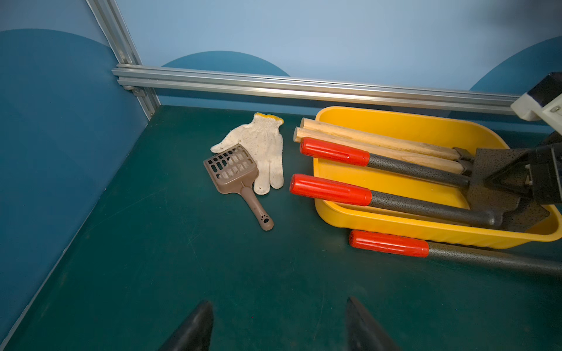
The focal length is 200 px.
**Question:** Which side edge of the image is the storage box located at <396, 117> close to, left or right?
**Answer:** right

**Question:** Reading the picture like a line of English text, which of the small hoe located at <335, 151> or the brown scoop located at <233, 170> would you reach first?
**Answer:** the brown scoop

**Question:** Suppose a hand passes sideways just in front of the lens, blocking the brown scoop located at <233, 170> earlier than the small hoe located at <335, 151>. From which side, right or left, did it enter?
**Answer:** left

